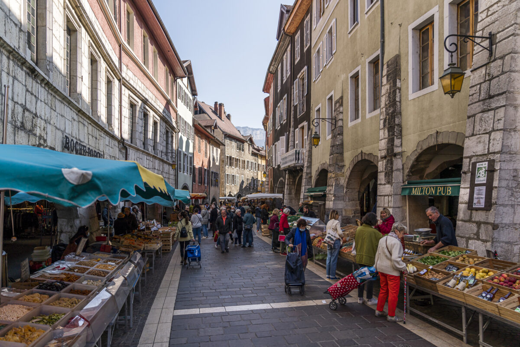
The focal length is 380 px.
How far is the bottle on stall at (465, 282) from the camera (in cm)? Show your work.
Edges: (454, 287), (476, 278)
True span ≈ 33.5 cm
Span in the image = √((476 − 454)² + (287 − 278)²) = 24 px
Distance = focal length × true span / span in the image = 380 × 33.5 / 24 = 530.4 cm
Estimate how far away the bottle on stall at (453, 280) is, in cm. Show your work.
Edges: (447, 286), (463, 273)
True span ≈ 30.7 cm
Span in the image = √((463 − 447)² + (286 − 273)²) = 21 px
Distance = focal length × true span / span in the image = 380 × 30.7 / 21 = 555.5 cm
